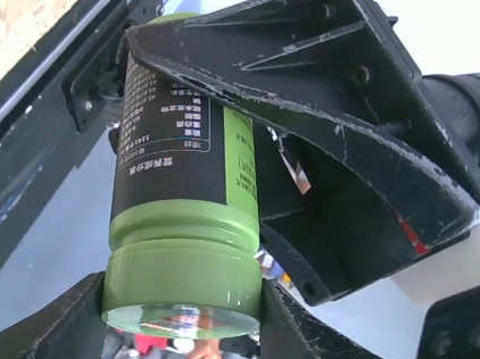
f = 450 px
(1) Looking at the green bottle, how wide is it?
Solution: 1.8 inches
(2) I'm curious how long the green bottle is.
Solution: 3.1 inches
